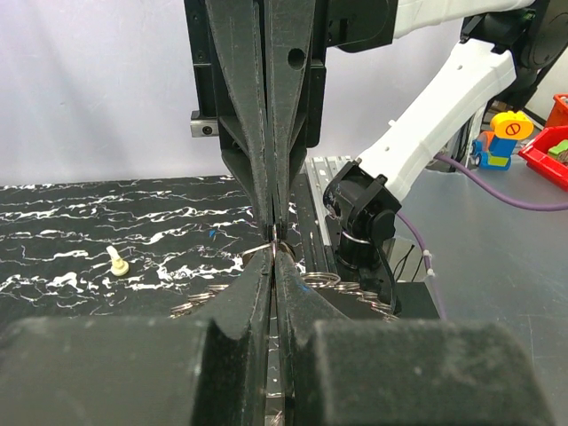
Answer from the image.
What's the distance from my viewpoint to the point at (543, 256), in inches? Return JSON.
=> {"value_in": 20.6}
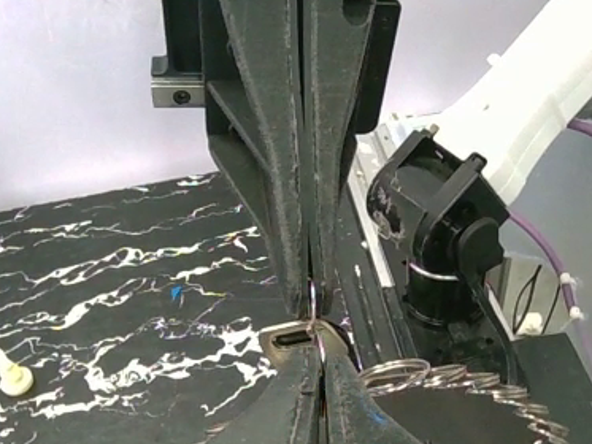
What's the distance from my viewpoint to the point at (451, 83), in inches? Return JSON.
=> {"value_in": 28.4}
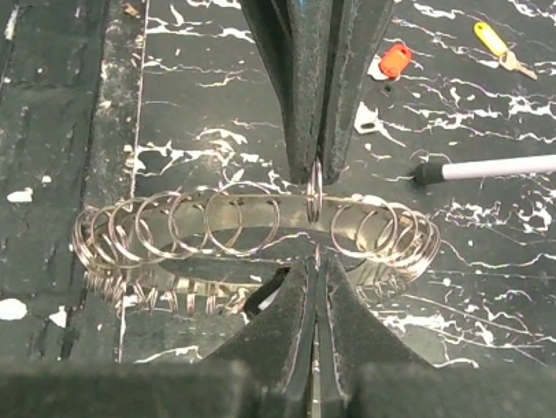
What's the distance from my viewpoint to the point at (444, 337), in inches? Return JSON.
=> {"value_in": 16.8}
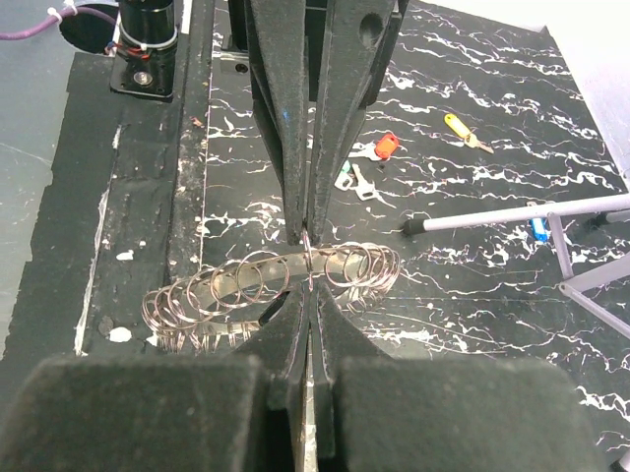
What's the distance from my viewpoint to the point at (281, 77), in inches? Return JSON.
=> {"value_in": 5.1}
